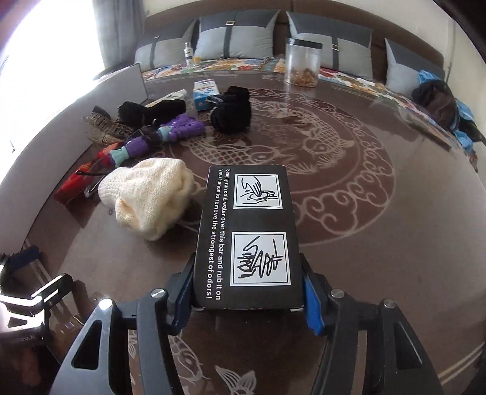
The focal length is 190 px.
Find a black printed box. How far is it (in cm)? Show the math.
Position in the image: (248, 234)
Opposite edges: (198, 237), (296, 237)
Apparent size = 296 - 198 = 98 px
Real size ≈ 5.5 cm
Depth = focal length * real size / apparent size = 190 * 5.5 / 98 = 10.7 cm
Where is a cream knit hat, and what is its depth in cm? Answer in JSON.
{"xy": [149, 197], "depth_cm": 11.6}
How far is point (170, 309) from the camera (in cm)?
6.7
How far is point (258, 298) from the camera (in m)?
0.08
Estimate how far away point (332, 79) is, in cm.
65.4
